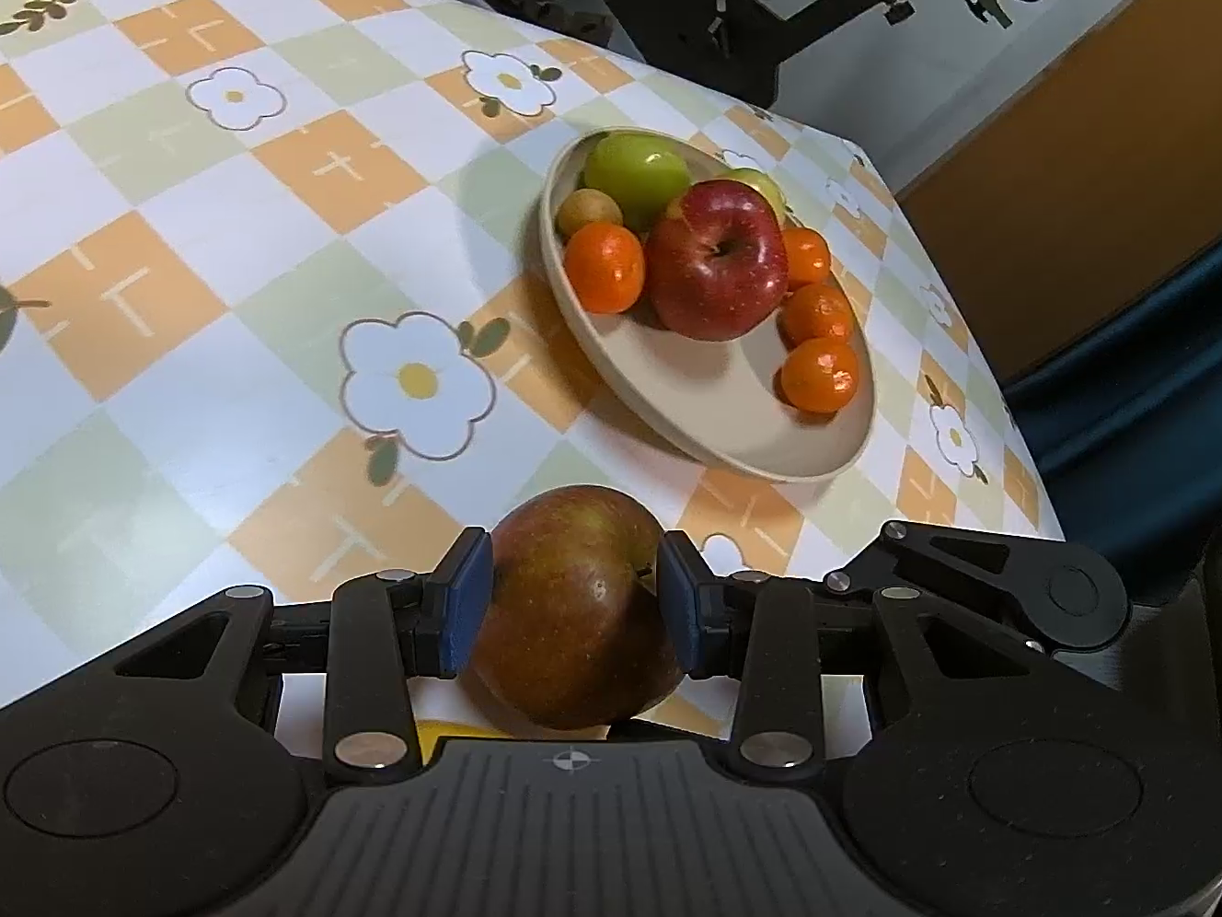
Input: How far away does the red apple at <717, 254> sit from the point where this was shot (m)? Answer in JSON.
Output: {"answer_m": 0.267}
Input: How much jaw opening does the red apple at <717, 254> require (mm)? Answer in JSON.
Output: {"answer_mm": 58}
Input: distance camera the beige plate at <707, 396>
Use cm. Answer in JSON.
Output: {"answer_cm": 29.5}
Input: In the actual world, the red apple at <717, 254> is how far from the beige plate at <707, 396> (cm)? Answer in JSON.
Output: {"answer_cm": 6.4}
